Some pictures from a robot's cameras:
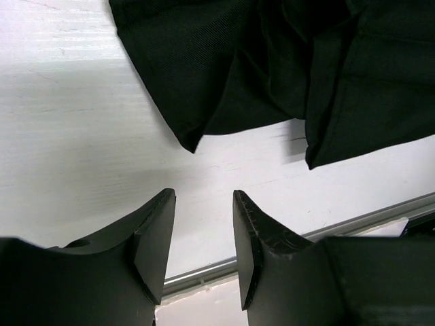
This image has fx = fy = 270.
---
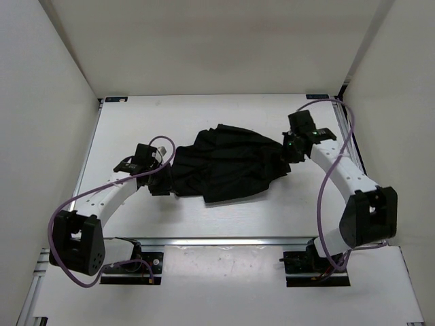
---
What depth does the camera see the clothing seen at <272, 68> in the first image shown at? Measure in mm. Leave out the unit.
176
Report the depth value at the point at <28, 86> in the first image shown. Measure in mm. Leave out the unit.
141
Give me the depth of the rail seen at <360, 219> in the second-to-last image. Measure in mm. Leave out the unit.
367
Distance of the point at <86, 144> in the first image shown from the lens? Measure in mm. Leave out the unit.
169
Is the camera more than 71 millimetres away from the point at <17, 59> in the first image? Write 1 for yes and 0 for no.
1
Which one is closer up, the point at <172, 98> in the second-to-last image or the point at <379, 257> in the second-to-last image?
point at <379, 257> in the second-to-last image
